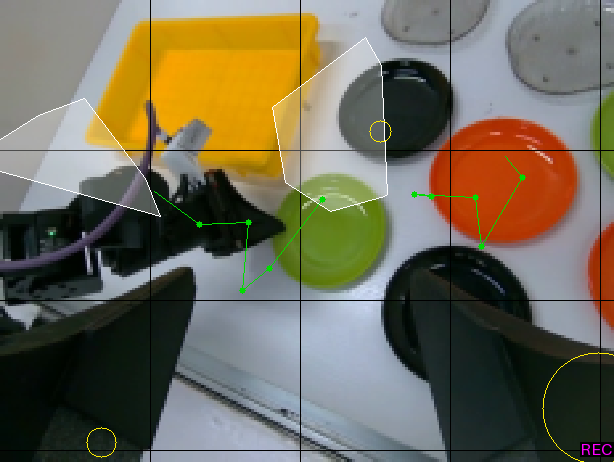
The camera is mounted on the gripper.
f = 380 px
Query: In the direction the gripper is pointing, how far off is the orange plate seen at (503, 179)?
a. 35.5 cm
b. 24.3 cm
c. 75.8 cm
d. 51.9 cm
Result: b
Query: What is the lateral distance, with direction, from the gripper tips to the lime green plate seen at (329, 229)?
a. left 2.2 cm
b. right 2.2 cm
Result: b
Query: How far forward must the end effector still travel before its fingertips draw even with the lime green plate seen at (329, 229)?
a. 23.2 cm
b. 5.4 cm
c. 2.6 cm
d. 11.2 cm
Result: a
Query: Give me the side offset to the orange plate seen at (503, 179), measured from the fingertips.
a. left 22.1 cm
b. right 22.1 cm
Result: b
